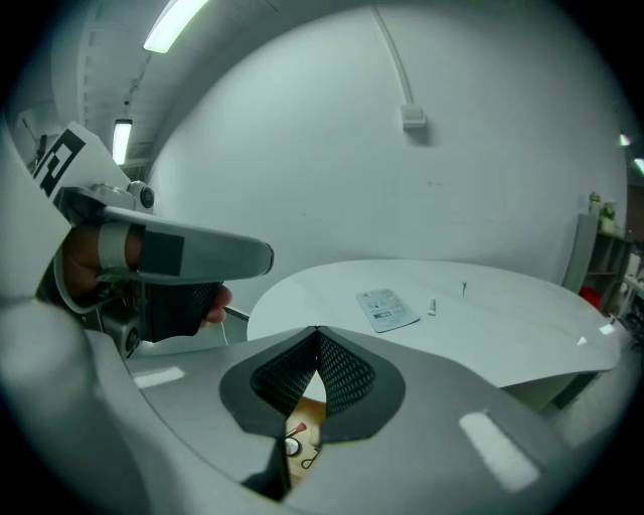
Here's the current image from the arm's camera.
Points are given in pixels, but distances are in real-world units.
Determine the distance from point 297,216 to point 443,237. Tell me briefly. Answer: 674 millimetres
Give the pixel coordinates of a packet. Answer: 386,306
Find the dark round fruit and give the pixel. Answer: I can't see the dark round fruit here.
